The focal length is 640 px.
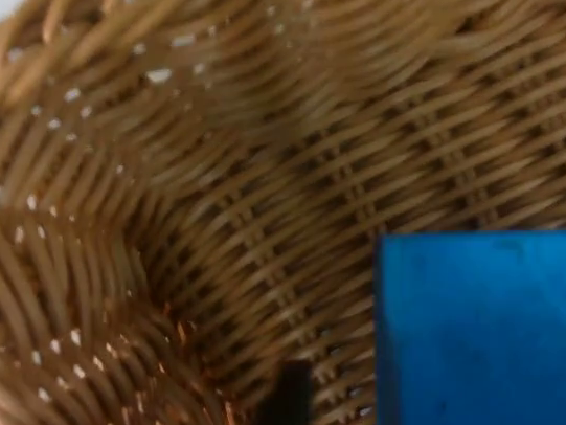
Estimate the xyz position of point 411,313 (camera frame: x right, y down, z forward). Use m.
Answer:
(0.020, 0.015, 0.097)

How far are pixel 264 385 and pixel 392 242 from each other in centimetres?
7.6

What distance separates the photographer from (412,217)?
0.161 metres

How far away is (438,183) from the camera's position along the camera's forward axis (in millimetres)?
161

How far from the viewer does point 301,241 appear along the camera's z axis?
162 millimetres

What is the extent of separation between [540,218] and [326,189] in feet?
0.176

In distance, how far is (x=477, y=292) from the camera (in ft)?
0.322

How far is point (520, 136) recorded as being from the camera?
0.161 metres

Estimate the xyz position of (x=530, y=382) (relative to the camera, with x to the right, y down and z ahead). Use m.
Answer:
(0.038, 0.026, 0.098)

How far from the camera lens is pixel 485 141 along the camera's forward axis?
16.1 centimetres

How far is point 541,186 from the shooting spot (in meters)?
0.161

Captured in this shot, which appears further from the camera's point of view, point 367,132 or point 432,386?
point 367,132

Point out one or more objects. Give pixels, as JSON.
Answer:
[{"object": "woven floor", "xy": [269, 172]}]

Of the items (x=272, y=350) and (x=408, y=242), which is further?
(x=272, y=350)

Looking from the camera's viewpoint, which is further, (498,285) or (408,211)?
(408,211)

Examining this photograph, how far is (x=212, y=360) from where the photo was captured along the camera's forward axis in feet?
0.533

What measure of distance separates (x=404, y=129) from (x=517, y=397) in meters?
0.081
